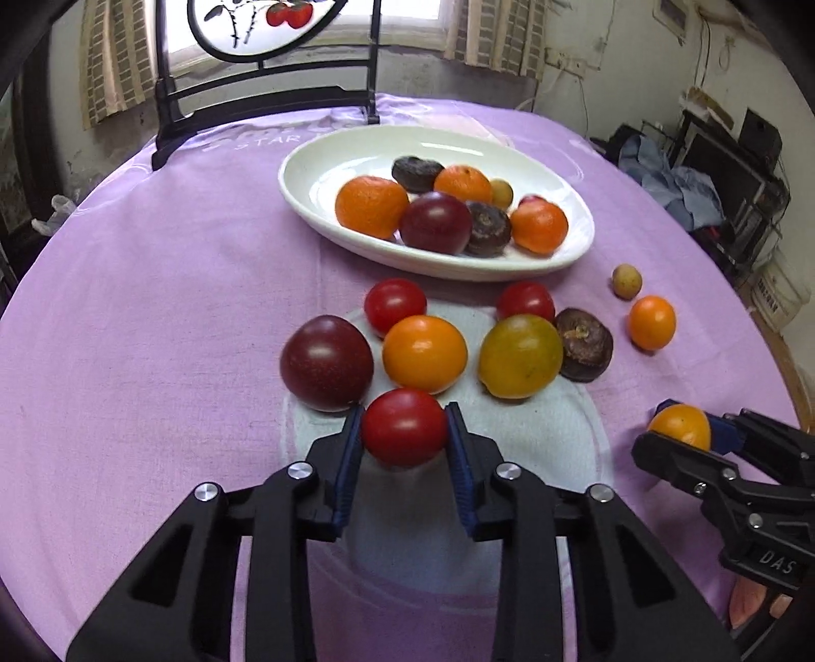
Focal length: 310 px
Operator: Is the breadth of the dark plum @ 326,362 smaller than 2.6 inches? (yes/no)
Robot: yes
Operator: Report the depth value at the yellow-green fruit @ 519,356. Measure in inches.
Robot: approx. 4.9 inches
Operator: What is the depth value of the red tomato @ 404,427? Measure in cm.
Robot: approx. 10.4 centimetres
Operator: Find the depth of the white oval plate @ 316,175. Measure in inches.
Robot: approx. 9.3 inches
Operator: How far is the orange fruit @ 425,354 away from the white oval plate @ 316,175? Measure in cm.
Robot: approx. 20.0 centimetres
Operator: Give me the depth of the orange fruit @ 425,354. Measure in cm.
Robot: approx. 12.3 centimetres
